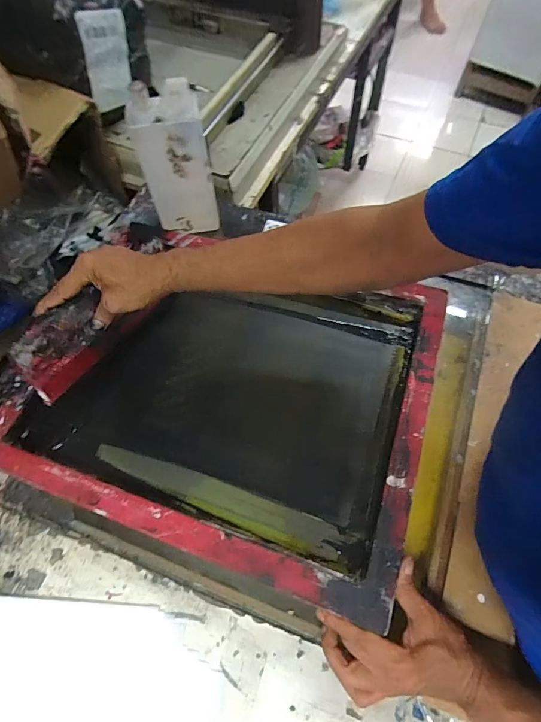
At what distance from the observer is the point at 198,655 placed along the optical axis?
39.8 cm

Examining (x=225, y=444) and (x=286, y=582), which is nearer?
(x=286, y=582)

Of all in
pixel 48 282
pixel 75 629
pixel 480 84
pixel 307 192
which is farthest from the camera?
pixel 480 84

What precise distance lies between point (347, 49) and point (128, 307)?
3.422 feet

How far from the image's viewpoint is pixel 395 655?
0.338 m

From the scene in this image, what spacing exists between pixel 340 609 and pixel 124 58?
0.946 m

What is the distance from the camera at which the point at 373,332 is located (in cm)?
52.7

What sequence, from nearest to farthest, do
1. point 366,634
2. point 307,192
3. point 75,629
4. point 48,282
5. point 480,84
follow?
point 366,634, point 75,629, point 48,282, point 307,192, point 480,84

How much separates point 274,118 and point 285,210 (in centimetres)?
70.5

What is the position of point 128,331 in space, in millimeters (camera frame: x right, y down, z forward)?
(-194, -40, 509)

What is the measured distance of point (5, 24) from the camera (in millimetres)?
643

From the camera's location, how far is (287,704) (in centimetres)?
38.0

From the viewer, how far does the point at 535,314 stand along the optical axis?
563mm

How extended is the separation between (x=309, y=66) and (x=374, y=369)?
0.809 metres

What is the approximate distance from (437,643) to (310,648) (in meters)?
0.132

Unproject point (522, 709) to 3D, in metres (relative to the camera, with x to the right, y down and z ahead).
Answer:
(0.213, 0.295, 0.316)

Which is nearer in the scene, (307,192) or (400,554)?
(400,554)

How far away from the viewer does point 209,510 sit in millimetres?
435

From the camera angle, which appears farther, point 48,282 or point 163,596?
point 48,282

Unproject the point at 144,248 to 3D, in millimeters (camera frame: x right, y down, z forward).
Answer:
(-169, -151, 500)

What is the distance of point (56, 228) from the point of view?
0.714m

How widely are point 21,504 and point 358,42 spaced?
1.342 meters

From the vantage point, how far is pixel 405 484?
402 millimetres
